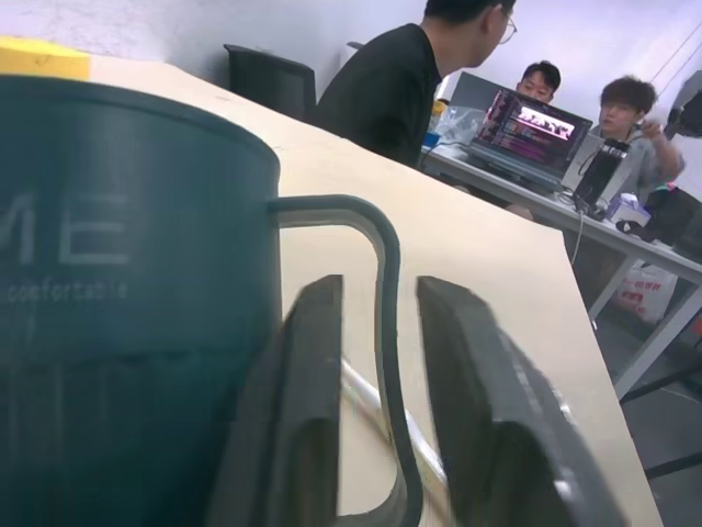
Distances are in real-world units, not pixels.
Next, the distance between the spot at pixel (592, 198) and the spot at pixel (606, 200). 3.8cm
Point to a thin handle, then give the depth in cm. (386, 329), 9.5cm
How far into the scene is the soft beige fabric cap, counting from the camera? not visible
